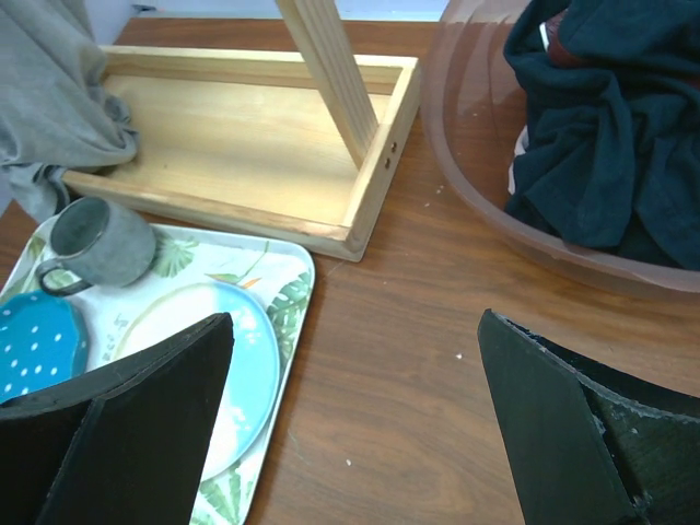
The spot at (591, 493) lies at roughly 7.9 cm from the camera.
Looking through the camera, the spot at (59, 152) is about 50.1 cm away.
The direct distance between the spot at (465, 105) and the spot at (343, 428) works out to 35.2 cm.
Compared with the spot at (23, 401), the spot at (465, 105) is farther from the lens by 38.5 cm.
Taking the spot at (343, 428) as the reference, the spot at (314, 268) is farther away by 7.1 cm.
